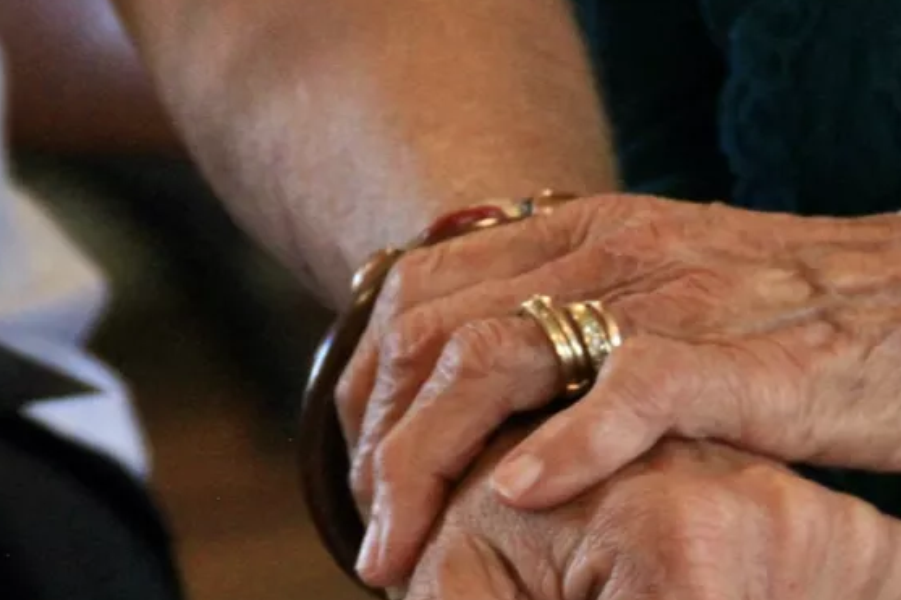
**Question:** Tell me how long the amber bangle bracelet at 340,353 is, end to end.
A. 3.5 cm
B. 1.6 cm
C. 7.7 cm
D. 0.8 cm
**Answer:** C.

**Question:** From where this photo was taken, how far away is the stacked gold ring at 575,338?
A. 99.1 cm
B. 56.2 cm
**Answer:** B.

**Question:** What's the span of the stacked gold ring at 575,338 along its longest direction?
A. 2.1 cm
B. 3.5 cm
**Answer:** A.

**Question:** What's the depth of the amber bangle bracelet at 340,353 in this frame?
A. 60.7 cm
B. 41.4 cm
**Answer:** A.

